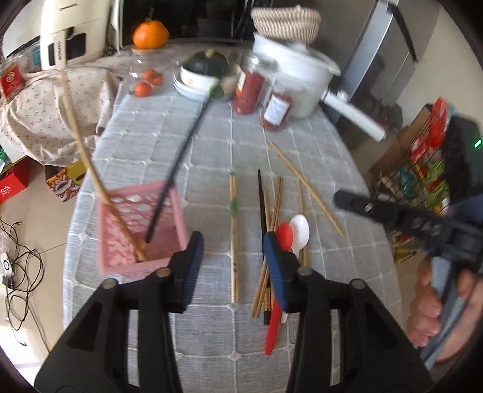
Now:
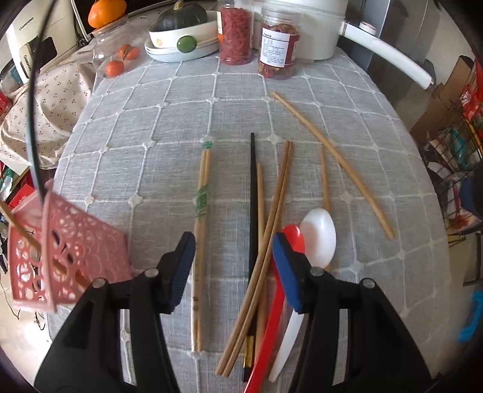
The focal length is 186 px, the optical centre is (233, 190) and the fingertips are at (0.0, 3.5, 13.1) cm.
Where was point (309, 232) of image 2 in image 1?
[294, 227]
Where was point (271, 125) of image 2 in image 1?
[269, 165]
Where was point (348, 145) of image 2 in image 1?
[315, 181]
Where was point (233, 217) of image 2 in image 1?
[251, 218]
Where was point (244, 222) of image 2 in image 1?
[257, 221]
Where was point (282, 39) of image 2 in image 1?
[283, 106]
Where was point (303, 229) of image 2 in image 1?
[291, 225]
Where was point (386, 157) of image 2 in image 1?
[340, 190]
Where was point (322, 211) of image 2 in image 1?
[301, 216]
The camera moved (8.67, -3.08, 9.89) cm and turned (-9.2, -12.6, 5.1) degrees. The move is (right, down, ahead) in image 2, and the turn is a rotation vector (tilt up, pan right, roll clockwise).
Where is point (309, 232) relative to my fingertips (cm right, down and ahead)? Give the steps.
Match in image 1: (294, 227)
Lens distortion: small
Corrected for the turn = (294, 227) rotated by (9.2, 12.6, -5.1) degrees = (344, 191)
Shift in y = 191 - 232 = -41 px
Pixels from centre = 191 - 190 = 1 px
Depth = (focal length * move down - pixels from centre * move ahead) / shift = (186 * (-3.08) - 1 * 9.89) / (-41) = (-572.88 - 9.89) / (-41) = -582.77 / (-41) = 14.2 cm
Right of the camera ~ 6.3 cm
Down from the camera ~ 3.4 cm
Offset = (right, down, depth) - fingertips = (6.3, 3.4, 14.2) - (0.0, 3.5, 13.1) = (6.3, -0.1, 1.1) cm
Between the fingers? no
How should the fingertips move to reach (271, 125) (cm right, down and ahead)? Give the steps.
Match in image 1: (269, 165)
Lens distortion: small
Corrected for the turn = (269, 165) rotated by (9.2, 12.6, -5.1) degrees = (312, 125)
Shift in x = 312 - 271 = 41 px
Pixels from centre = 312 - 233 = 79 px
Depth = (focal length * move right - pixels from centre * move ahead) / shift = (186 * 8.67 - 79 * 9.89) / 41 = (1612.62 - 781.31) / 41 = 831.31 / 41 = 20.3 cm
Right of the camera ~ 4.4 cm
Down from the camera ~ -7.5 cm
Offset = (right, down, depth) - fingertips = (4.4, -7.5, 20.3) - (0.0, 3.5, 13.1) = (4.4, -11.0, 7.2) cm
Between the fingers? no
